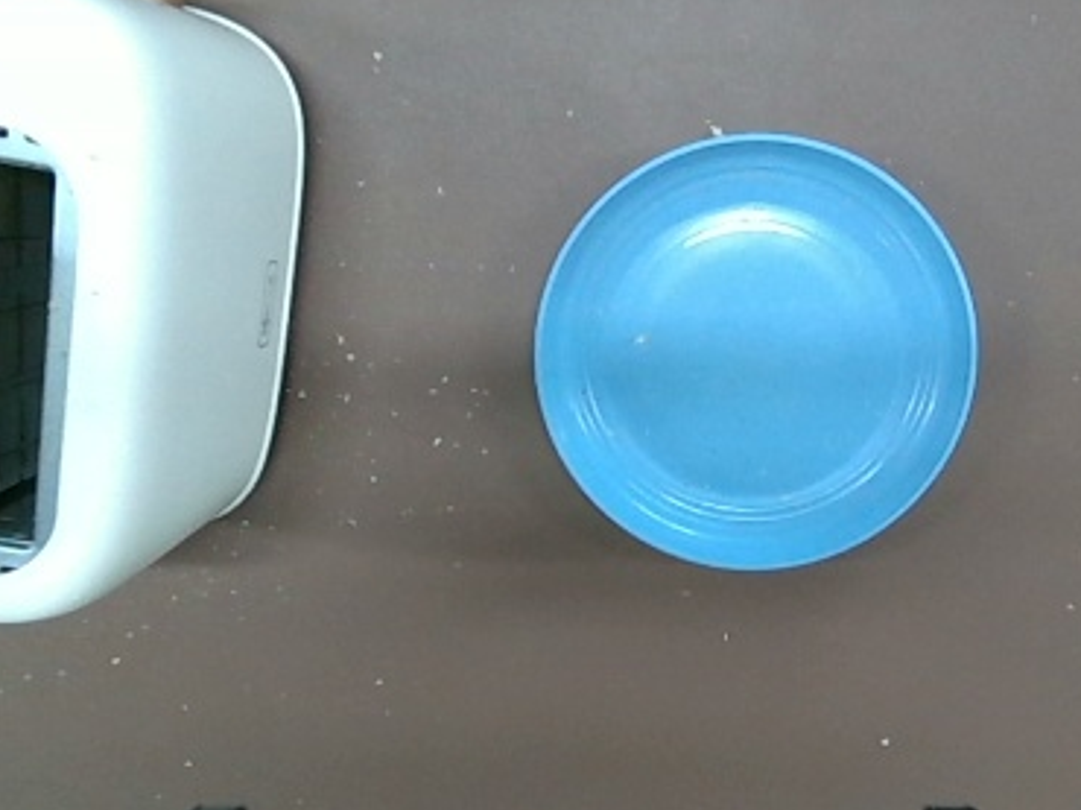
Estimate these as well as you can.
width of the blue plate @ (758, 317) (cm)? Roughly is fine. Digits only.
20
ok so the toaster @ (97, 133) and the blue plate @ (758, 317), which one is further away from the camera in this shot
blue plate
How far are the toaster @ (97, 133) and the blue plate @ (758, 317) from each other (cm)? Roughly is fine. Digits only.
28
